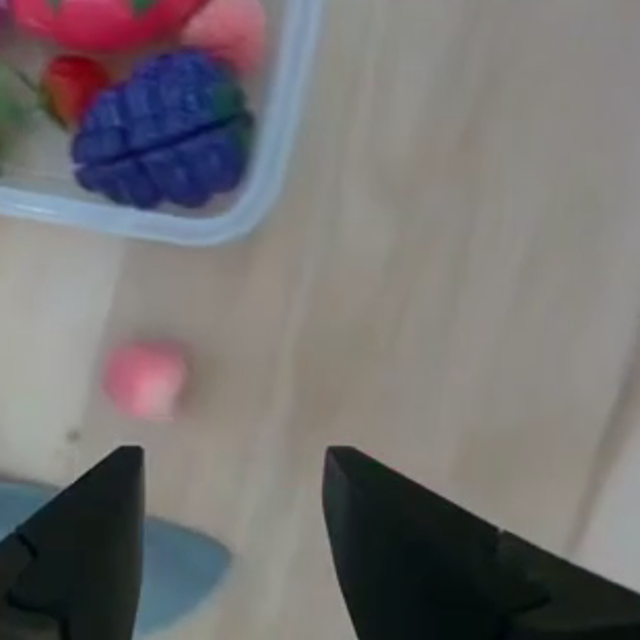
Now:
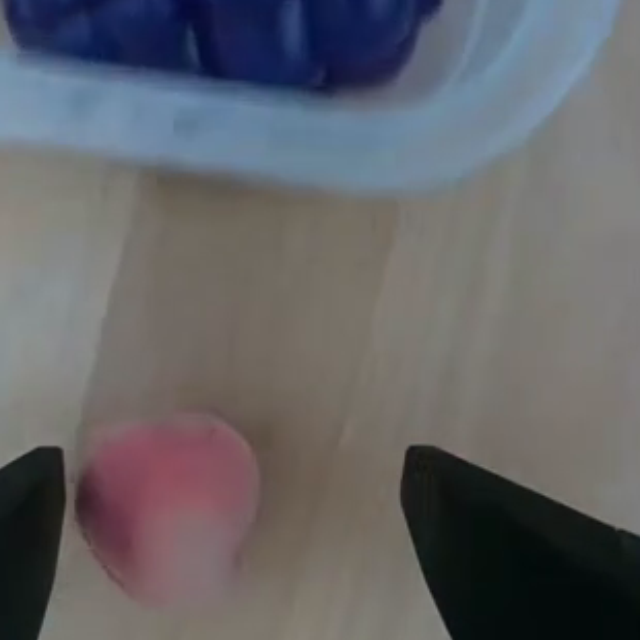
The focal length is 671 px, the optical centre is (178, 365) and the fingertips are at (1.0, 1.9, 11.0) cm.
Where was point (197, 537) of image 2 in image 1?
[159, 392]
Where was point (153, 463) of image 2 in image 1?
[130, 364]
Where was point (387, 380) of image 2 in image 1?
[248, 323]
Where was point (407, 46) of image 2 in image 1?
[238, 177]
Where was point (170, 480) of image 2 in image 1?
[138, 371]
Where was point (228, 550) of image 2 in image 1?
[173, 396]
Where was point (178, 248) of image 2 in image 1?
[146, 267]
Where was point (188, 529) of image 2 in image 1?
[155, 389]
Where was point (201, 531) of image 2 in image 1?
[161, 390]
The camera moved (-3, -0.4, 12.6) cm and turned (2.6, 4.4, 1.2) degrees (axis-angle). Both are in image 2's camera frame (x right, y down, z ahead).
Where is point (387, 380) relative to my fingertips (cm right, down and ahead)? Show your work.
In image 1: (248, 323)
Lens distortion: small
Corrected for the turn = (248, 323) rotated by (-2.6, -4.4, -1.2) degrees = (196, 353)
Disparity in x = 196 - 387 = -191 px
Pixels from centre = 196 - 178 = 18 px
Depth = (focal length · move right - pixels from centre · move ahead) / disparity = (671 · (-3) - 18 · 12.6) / (-191) = (-2013 - 226.8) / (-191) = -2239.8 / (-191) = 11.7 cm
Right of the camera = (x - centre x) · depth / focal length = (387 - 178) · 11.7 / 671 = 3.6 cm
Down from the camera = (y - centre y) · depth / focal length = (380 - 365) · 11.7 / 671 = 0.3 cm
Offset = (right, down, depth) - fingertips = (3.6, 0.3, 11.7) - (1.0, 1.9, 11.0) = (2.6, -1.6, 0.7) cm
Between the fingers? maybe
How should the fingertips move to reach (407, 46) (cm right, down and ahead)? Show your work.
In image 1: (238, 177)
Lens distortion: small
Corrected for the turn = (238, 177) rotated by (-2.6, -4.4, -1.2) degrees = (182, 209)
Disparity in x = 182 - 407 = -225 px
Pixels from centre = 182 - 178 = 4 px
Depth = (focal length · move right - pixels from centre · move ahead) / disparity = (671 · (-3) - 4 · 12.6) / (-225) = (-2013 - 50.4) / (-225) = -2063.4 / (-225) = 9.2 cm
Right of the camera = (x - centre x) · depth / focal length = (407 - 178) · 9.2 / 671 = 3.1 cm
Down from the camera = (y - centre y) · depth / focal length = (46 - 365) · 9.2 / 671 = -4.4 cm
Offset = (right, down, depth) - fingertips = (3.1, -4.4, 9.2) - (1.0, 1.9, 11.0) = (2.1, -6.3, -1.8) cm
Between the fingers? no
